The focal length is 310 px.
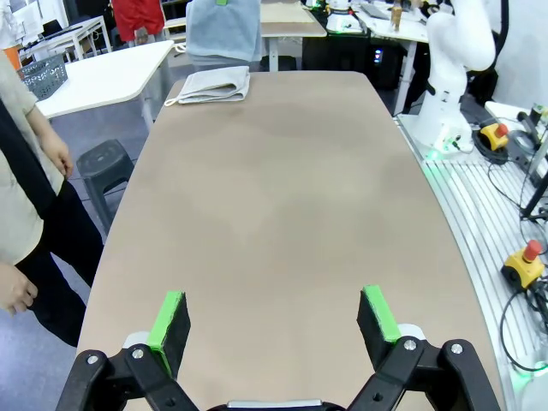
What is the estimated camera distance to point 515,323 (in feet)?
1.59

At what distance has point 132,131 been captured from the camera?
2.36m

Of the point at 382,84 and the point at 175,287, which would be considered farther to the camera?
the point at 382,84

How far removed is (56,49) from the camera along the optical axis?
2.90 m

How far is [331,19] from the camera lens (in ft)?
5.31

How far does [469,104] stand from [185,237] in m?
3.28

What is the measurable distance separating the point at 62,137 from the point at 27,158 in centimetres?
241.3

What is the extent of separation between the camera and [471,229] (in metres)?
0.66

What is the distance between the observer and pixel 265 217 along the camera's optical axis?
51.6 cm

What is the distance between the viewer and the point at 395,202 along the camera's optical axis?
0.53 metres

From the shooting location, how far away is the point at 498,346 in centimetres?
46.0

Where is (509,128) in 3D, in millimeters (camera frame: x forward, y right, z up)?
(893, 882, 306)

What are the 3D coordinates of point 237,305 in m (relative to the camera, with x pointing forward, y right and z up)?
(0.413, -0.048, -0.130)

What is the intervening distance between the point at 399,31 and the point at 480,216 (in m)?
1.47

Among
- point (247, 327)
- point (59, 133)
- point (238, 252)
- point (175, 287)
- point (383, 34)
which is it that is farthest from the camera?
point (59, 133)

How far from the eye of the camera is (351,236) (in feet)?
1.59

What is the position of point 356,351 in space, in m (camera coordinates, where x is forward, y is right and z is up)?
(0.362, 0.108, -0.181)

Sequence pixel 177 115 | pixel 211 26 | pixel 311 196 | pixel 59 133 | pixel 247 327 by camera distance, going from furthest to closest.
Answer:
pixel 59 133 → pixel 177 115 → pixel 211 26 → pixel 311 196 → pixel 247 327

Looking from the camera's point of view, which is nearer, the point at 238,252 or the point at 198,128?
the point at 238,252

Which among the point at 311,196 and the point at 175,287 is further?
the point at 311,196

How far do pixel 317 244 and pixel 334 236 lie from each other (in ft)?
0.10

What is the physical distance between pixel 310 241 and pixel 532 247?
0.49 meters

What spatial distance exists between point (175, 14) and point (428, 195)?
13.769ft
